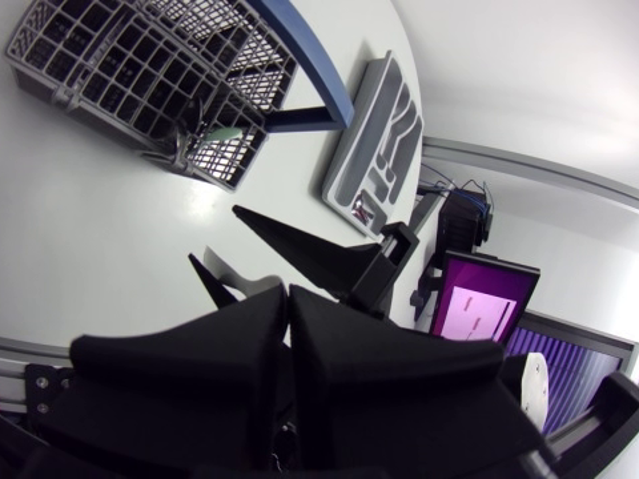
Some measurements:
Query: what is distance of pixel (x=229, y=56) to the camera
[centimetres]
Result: Approx. 20.2 centimetres
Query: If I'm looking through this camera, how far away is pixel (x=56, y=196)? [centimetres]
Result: Approx. 20.6 centimetres
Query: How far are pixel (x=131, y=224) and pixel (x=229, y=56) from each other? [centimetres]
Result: Approx. 20.6 centimetres
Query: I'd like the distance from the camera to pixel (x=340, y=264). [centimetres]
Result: Approx. 15.9 centimetres
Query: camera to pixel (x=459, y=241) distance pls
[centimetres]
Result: Approx. 137.7 centimetres
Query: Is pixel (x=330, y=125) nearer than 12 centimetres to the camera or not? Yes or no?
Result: No
